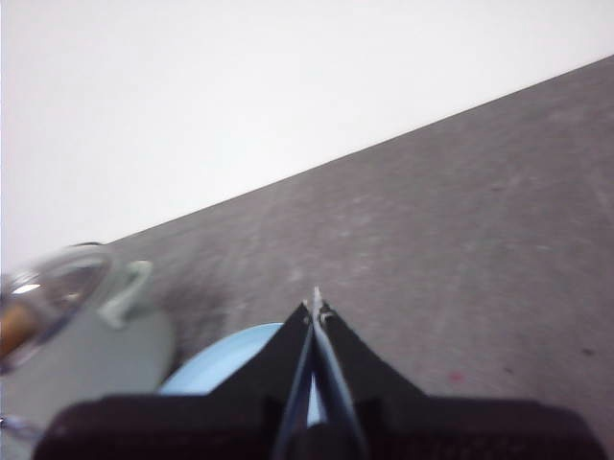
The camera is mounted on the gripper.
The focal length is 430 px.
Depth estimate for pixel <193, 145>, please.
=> 79.9 cm
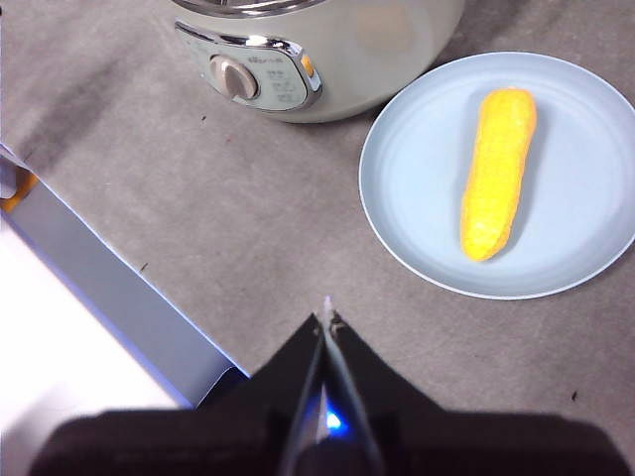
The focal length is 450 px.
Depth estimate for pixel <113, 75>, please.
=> 50.3 cm
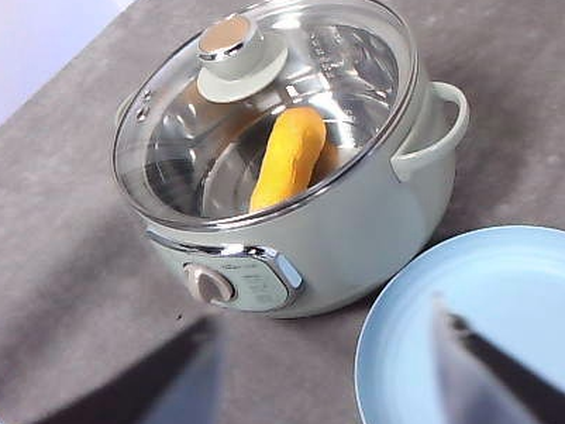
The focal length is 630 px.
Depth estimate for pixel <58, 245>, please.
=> 67.8 cm
